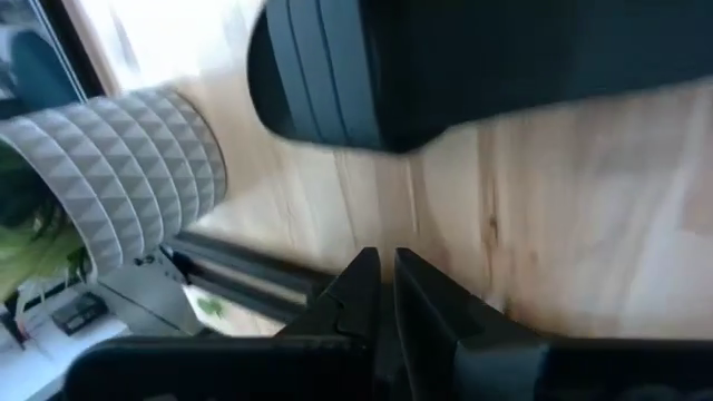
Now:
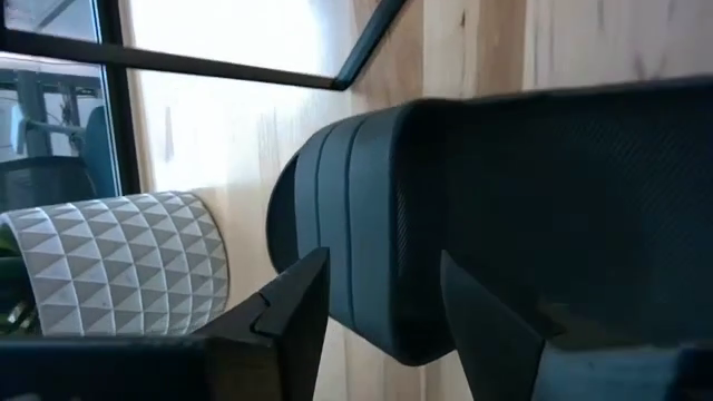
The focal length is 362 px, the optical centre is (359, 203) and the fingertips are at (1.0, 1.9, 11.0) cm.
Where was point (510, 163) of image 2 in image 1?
out of view
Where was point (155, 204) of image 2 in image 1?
[145, 110]
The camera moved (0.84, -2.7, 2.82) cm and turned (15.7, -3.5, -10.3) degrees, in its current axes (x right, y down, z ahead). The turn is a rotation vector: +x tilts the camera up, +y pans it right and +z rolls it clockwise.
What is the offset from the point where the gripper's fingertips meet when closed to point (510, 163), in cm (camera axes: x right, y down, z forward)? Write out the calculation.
Match in image 1: out of view, so can't triangulate
Estimated depth ~ 12.4 cm
Right of the camera = (x - centre x) * depth / focal length = (510 - 359) * 12.4 / 362 = 5.2 cm
Down from the camera = (y - centre y) * depth / focal length = (163 - 203) * 12.4 / 362 = -1.4 cm
Offset = (right, down, depth) - fingertips = (5.2, -1.4, 12.4) - (1.0, 1.9, 11.0) = (4.2, -3.3, 1.4) cm
Between the fingers? no
